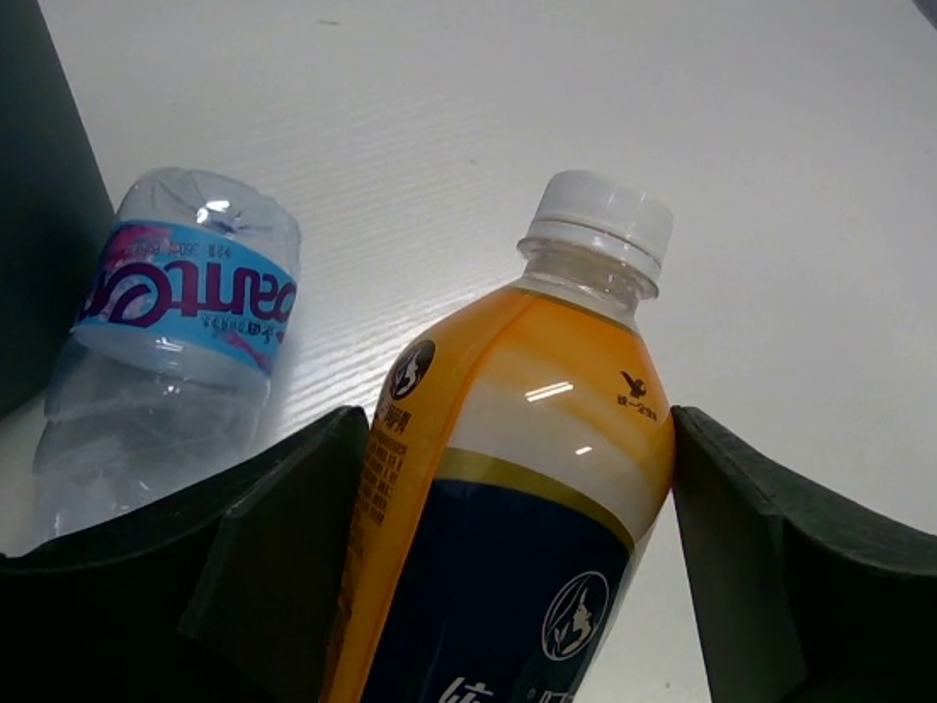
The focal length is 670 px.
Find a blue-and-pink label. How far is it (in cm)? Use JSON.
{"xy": [187, 285], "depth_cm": 20.7}
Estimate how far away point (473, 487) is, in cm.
10.6
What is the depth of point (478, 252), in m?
0.321
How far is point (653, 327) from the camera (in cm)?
33.4
